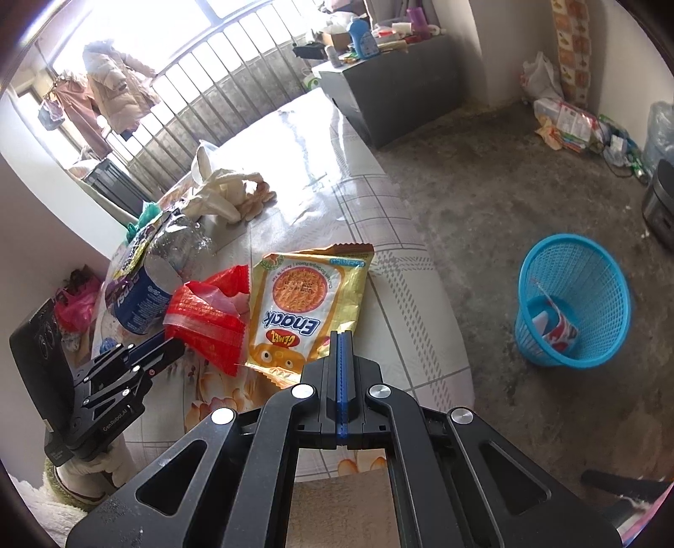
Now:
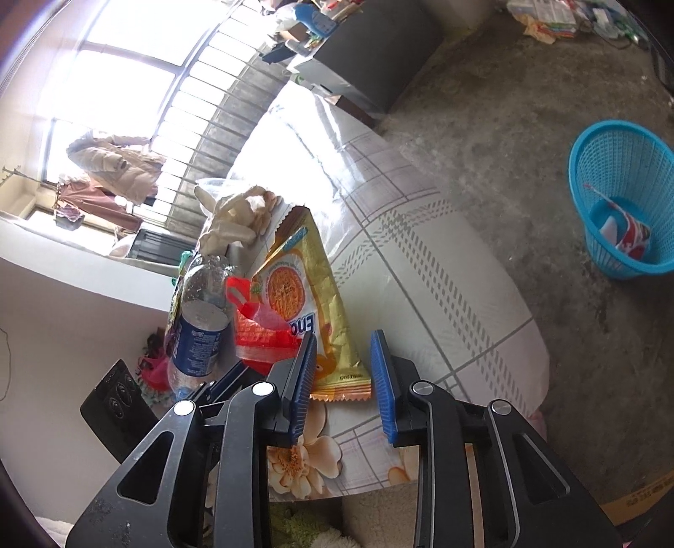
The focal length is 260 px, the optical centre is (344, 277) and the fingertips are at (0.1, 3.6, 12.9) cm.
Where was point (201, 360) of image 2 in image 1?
[145, 318]
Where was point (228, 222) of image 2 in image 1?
[218, 195]
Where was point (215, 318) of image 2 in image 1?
[171, 281]
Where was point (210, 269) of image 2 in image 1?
[192, 234]
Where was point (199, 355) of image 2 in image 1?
[145, 313]
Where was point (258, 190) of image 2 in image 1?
[258, 178]
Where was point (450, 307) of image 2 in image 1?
[418, 341]
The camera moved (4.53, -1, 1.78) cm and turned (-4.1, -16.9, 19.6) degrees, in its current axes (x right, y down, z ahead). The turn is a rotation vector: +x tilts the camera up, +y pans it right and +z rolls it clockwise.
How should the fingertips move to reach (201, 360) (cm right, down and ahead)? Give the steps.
Match in image 1: (145, 318)
Lens distortion: too large to triangulate
Depth by eye ≈ 26.3 cm
Right of the camera ≈ -17.0 cm
Down from the camera ≈ 9.8 cm
From the fingertips = (right, down, depth) − fingertips = (-17.0, 9.8, 26.3) − (0.1, 3.6, 12.9) = (-17.1, 6.2, 13.4) cm
Between the fingers? no
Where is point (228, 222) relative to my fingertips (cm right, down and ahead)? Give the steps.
Match in image 1: (218, 195)
Lens distortion: too large to triangulate
Depth by eye ≈ 28.7 cm
Right of the camera ≈ -14.0 cm
Down from the camera ≈ -6.6 cm
From the fingertips = (right, down, depth) − fingertips = (-14.0, -6.6, 28.7) − (0.1, 3.6, 12.9) = (-14.1, -10.2, 15.8) cm
Between the fingers? no
